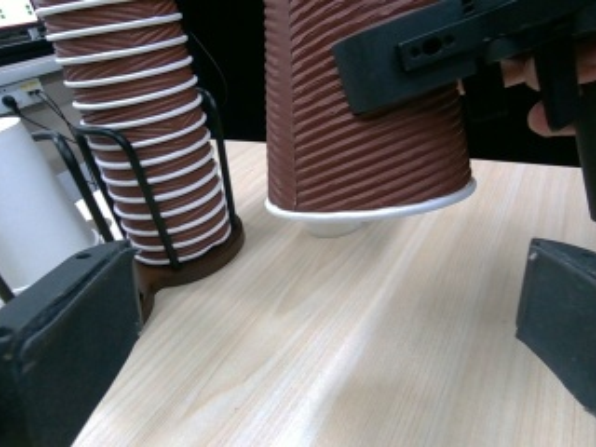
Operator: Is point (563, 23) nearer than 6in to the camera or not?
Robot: yes
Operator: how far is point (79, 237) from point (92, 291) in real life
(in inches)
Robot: roughly 8.3in
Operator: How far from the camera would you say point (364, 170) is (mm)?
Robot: roughly 136mm
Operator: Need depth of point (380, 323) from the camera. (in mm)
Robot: roughly 256mm
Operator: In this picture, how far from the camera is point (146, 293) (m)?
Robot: roughly 0.301m
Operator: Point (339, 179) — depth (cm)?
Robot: roughly 13.9cm
